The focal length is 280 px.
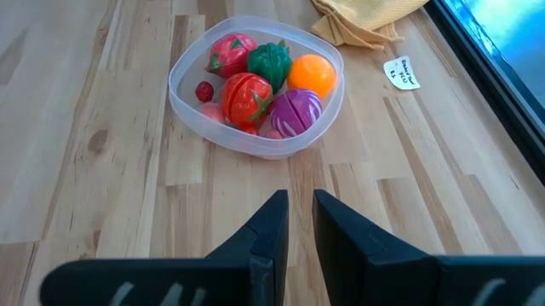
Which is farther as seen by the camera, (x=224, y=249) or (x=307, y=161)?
(x=307, y=161)

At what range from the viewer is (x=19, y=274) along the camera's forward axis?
0.730 ft

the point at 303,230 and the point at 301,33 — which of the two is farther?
the point at 301,33

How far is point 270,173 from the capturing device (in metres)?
0.287

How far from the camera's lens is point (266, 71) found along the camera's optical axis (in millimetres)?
294

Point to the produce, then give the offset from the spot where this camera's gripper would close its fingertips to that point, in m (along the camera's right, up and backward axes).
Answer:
(248, 95), offset (-0.039, 0.077, -0.162)

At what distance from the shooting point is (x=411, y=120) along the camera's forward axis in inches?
13.36

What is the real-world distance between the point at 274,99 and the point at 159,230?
0.173 meters

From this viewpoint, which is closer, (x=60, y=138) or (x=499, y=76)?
(x=60, y=138)

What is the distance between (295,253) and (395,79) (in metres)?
0.272

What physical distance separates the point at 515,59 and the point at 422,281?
0.511 m

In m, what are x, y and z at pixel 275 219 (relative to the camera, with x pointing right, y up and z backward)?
(-0.001, -0.018, -0.078)

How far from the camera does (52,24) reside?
387mm

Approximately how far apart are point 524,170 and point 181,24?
0.483 metres

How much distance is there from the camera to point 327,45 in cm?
32.8

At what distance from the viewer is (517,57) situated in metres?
0.403

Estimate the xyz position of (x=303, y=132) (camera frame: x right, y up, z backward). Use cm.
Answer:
(2.6, 2.3, -27.5)

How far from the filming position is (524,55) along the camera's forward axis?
0.411 metres

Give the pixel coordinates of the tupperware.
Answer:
(183, 102)
